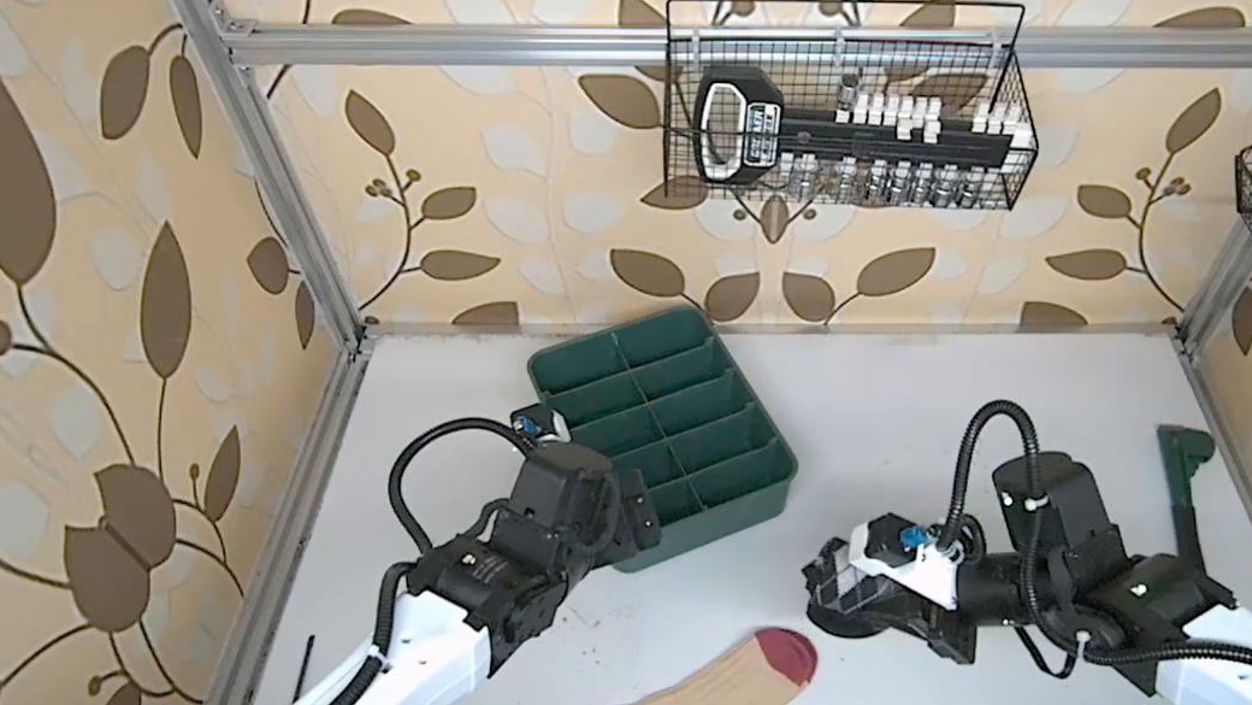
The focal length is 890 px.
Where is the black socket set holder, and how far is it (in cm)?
(744, 131), 85.1 cm
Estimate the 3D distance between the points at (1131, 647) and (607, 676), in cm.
53.4
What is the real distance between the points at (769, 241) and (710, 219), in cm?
8.4
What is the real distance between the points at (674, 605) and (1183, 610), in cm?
54.4
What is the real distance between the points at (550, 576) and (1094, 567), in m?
0.377
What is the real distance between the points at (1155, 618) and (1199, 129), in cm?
71.7
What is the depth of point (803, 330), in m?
1.248
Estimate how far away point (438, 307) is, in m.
1.242
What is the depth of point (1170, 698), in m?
0.546
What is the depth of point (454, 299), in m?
1.223
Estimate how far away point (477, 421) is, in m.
0.741
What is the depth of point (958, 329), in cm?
125.3
